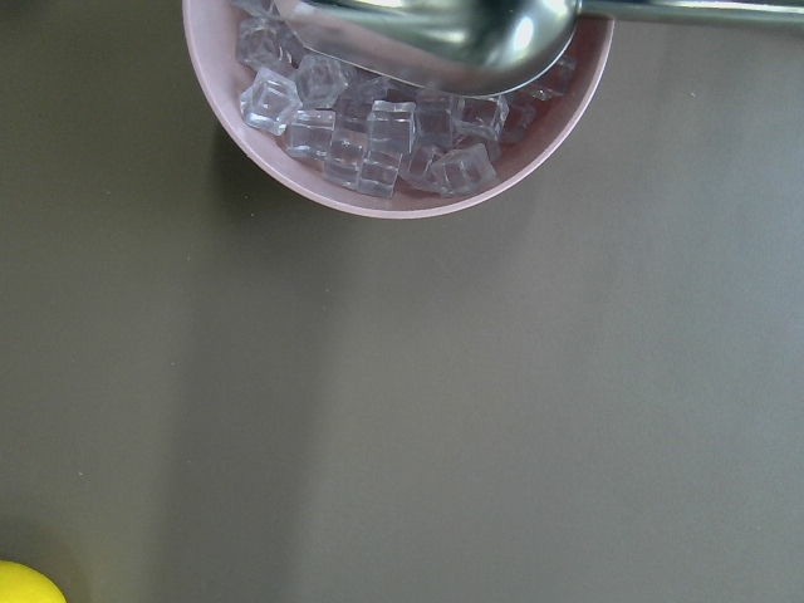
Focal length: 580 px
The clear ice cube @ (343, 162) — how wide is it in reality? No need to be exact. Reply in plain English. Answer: Something like 0.02 m.
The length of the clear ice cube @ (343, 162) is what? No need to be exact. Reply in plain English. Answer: Around 0.03 m, longest side.
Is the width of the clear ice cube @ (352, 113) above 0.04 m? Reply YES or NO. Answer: NO
